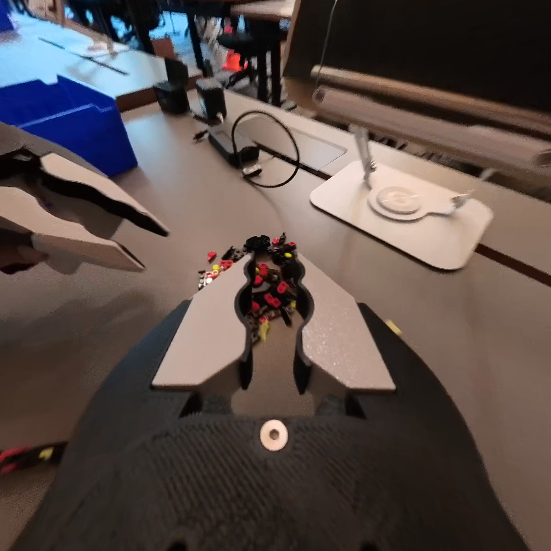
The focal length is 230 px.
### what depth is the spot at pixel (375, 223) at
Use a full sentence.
The depth of the spot at pixel (375, 223) is 12.7in.

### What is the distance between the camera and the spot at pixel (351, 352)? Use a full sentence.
The distance from the camera to the spot at pixel (351, 352) is 2.9in.

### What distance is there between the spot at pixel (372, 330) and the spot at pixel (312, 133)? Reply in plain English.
Straight-line distance, the spot at pixel (372, 330) to the spot at pixel (312, 133): 20.8in.

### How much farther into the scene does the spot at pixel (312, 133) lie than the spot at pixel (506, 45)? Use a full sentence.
The camera's distance to the spot at pixel (312, 133) is greater than its distance to the spot at pixel (506, 45) by 13.4in.

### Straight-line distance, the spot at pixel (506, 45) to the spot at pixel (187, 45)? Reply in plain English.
Straight-line distance, the spot at pixel (506, 45) to the spot at pixel (187, 45): 233.5in.

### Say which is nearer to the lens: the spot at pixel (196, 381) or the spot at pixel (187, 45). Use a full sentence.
Between the spot at pixel (196, 381) and the spot at pixel (187, 45), the one closer to the camera is the spot at pixel (196, 381).

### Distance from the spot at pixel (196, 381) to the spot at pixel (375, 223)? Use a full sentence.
The estimated distance from the spot at pixel (196, 381) to the spot at pixel (375, 223) is 12.6in.

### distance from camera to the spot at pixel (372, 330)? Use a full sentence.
The range from the camera to the spot at pixel (372, 330) is 3.2in.

